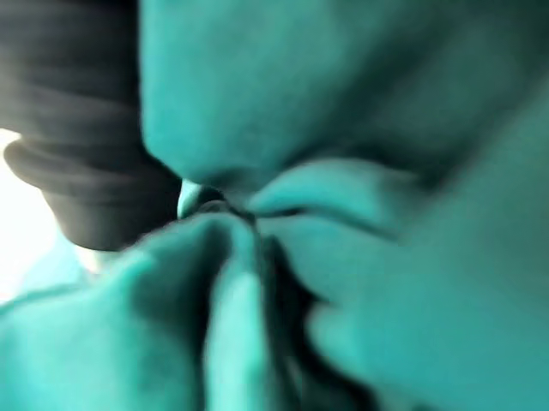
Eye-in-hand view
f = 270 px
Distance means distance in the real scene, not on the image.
The spot at pixel (476, 215) is how far from the spot at pixel (237, 378)?
Answer:
5.4 cm
What's the distance to the spot at pixel (93, 371) from the camera position?
Answer:
4.0 cm
Using depth, how far is the spot at pixel (49, 199) from the spot at pixel (539, 294)?
Answer:
11.3 cm
Work out how far the spot at pixel (450, 151) is from the camera's viewpoint.
Answer:
6.1 cm
